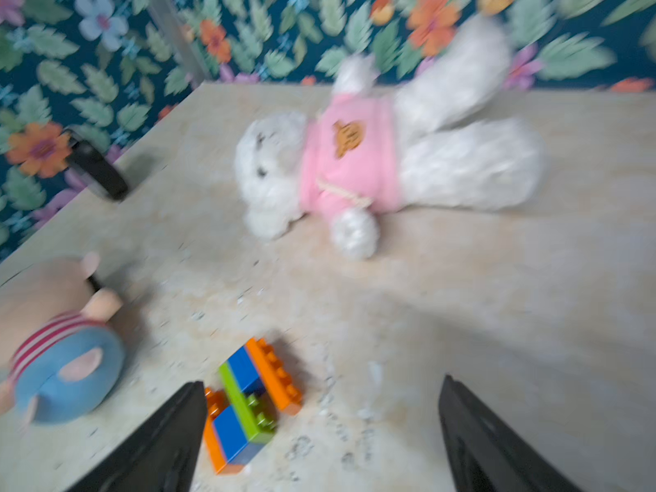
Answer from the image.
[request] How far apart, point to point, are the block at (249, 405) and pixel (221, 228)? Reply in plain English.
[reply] The direct distance between the block at (249, 405) and pixel (221, 228) works out to 228 mm.
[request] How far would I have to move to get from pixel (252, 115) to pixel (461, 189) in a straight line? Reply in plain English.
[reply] Pixel (252, 115) and pixel (461, 189) sit about 434 mm from each other.
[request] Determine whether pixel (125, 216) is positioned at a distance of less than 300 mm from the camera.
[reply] No.
